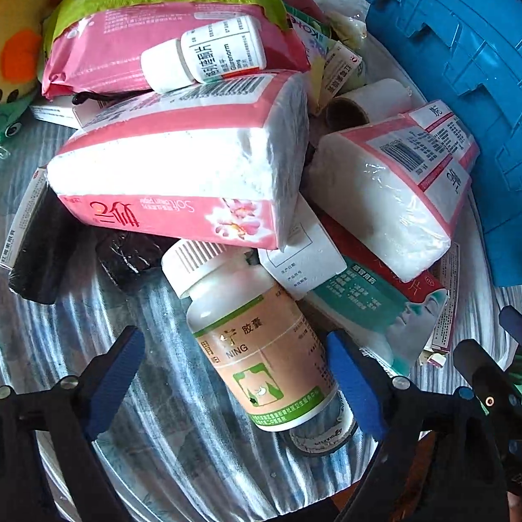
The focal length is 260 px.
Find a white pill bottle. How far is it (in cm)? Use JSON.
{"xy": [253, 337], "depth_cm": 10.3}
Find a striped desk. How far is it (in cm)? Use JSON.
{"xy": [23, 354], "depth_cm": 12.7}
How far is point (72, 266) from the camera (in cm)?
14.5
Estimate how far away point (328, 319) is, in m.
0.133
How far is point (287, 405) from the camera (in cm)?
9.8
